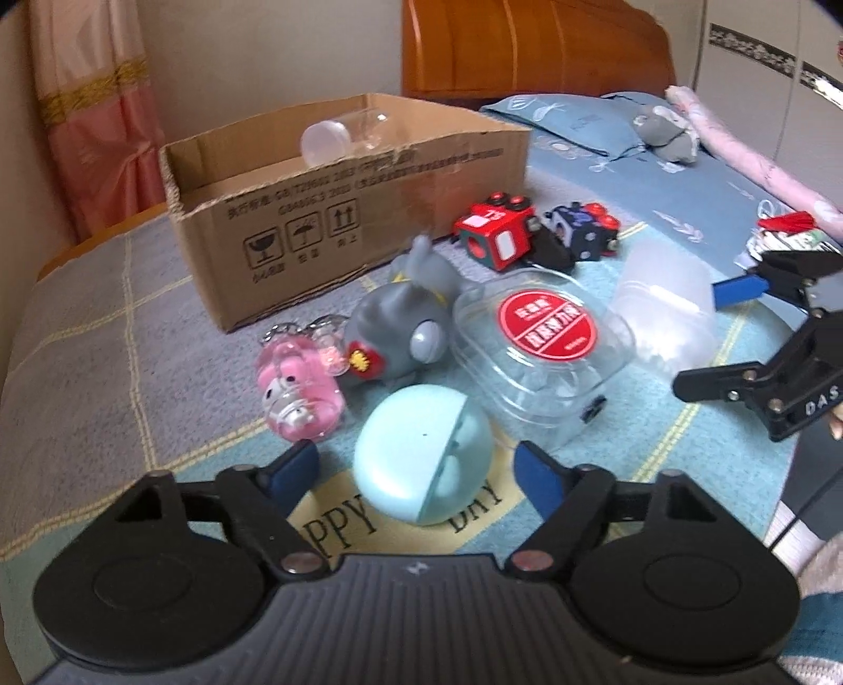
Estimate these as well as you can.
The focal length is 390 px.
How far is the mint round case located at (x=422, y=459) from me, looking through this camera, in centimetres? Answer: 13.7 centimetres
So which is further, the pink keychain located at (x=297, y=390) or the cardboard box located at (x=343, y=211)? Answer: The cardboard box
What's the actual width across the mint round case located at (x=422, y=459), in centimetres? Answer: 5.1 centimetres
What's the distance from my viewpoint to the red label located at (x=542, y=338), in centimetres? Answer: 15.4 centimetres
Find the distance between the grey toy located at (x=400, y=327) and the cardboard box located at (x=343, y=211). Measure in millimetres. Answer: 96 millimetres
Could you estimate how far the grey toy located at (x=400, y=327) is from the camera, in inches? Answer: 5.9 inches
